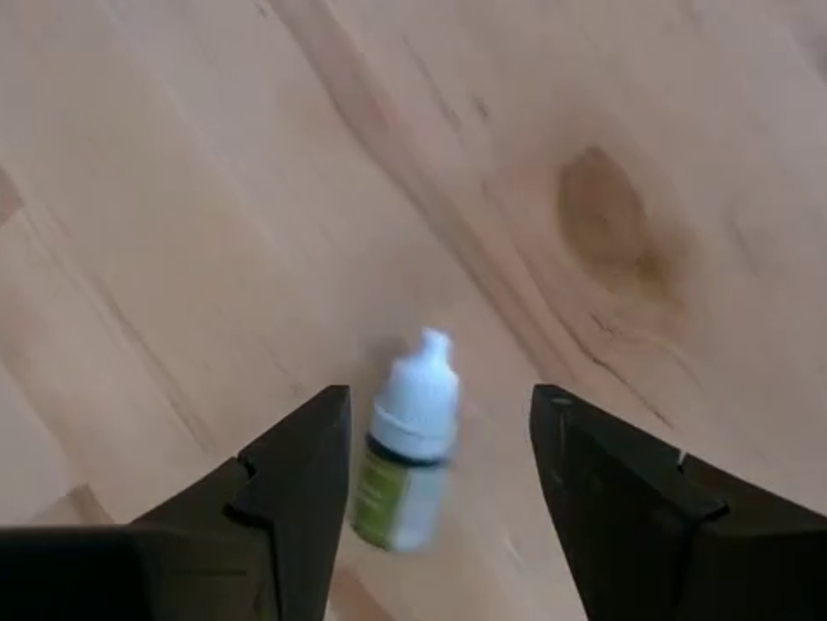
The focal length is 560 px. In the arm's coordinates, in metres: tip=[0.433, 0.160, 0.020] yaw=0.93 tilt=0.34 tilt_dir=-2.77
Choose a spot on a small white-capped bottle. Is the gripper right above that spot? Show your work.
Small white-capped bottle: at (413, 427)
Going straight down, the gripper lands at: (462, 379)
Gap right in the image ≈ -0.009 m
Gap up in the image ≈ -0.009 m
Image right, in the arm's axes = (cos(yaw), sin(yaw)) = (cos(0.93), sin(0.93)) = (0.598, 0.802)
Image up, in the arm's axes = (-sin(yaw), cos(yaw)) = (-0.802, 0.598)
Move = gap right · image right + gap up · image up = -0.009 · (0.598, 0.802) + (-0.009) · (-0.802, 0.598) = (0.002, -0.013) m
Target = tip + move = (0.433, 0.160) + (0.002, -0.013) = (0.435, 0.147) m
Length of the move = √(0.002² + (-0.013)²) = 0.013 m
Lined up (within 0.02 m)? 0.013 < 0.02, so yes
